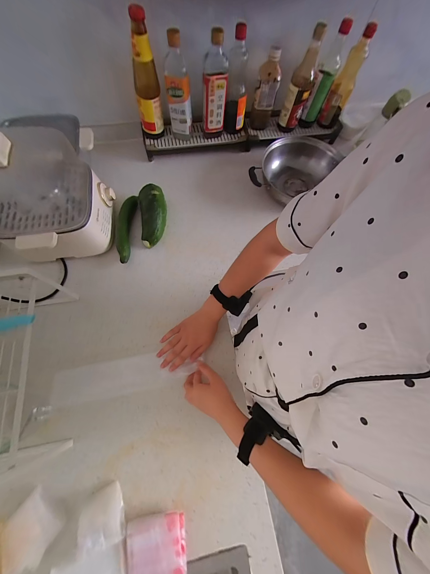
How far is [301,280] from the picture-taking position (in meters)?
0.248

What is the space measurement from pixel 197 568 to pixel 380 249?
606 millimetres

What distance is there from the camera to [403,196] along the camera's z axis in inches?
6.41

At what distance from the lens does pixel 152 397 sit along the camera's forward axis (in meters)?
0.485

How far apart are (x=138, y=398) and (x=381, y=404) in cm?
46.8

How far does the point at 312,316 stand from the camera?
213 mm

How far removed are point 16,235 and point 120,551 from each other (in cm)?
65.6

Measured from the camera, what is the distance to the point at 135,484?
0.432 metres

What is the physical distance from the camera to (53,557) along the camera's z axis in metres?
0.368

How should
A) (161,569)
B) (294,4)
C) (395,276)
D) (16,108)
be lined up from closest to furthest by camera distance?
(395,276) → (161,569) → (294,4) → (16,108)

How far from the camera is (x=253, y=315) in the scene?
1.446 feet

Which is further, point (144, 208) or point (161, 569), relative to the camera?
point (144, 208)

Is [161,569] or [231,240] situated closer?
[161,569]

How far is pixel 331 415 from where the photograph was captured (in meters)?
0.189

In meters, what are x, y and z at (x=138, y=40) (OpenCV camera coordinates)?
(-0.179, -0.575, 0.501)

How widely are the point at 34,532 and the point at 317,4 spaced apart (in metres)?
1.222

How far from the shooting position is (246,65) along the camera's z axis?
58.1cm

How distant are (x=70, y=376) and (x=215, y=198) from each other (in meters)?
0.620

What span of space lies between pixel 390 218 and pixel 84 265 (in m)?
0.633

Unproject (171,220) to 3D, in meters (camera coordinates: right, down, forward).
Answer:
(-0.130, -0.197, 0.639)

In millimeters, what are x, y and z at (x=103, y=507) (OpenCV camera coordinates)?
(-209, 412, 403)

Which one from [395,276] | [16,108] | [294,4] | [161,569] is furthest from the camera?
[16,108]
